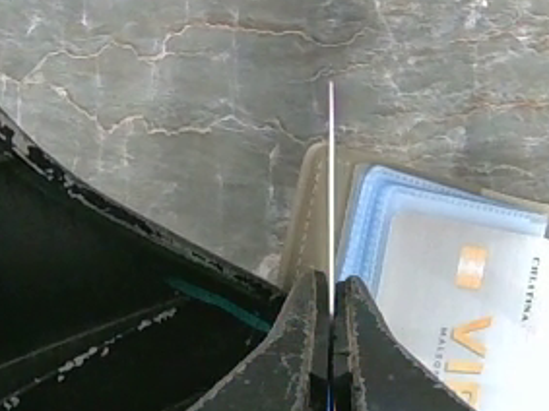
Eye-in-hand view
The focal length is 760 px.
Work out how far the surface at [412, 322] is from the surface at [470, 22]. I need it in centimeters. They're about 9.4 cm apart.
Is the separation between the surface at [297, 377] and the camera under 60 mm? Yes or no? no
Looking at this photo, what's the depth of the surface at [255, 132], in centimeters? It's about 25.1 cm away.
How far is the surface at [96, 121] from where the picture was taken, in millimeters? I'd estimate 270 mm.
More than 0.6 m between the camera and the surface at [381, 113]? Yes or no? no
